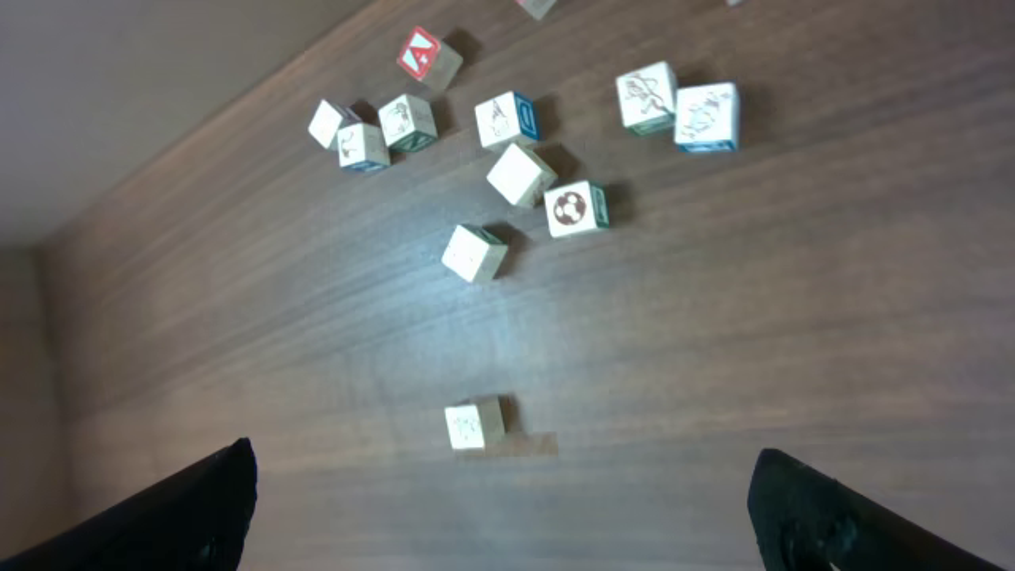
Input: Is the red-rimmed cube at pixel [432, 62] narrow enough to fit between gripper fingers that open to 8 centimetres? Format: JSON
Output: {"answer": true}
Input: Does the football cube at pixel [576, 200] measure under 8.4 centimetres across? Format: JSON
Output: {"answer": true}
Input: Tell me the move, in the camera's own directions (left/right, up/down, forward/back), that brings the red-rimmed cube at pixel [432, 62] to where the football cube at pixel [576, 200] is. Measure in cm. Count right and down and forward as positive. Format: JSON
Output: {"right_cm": 10, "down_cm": 11, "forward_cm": -5}
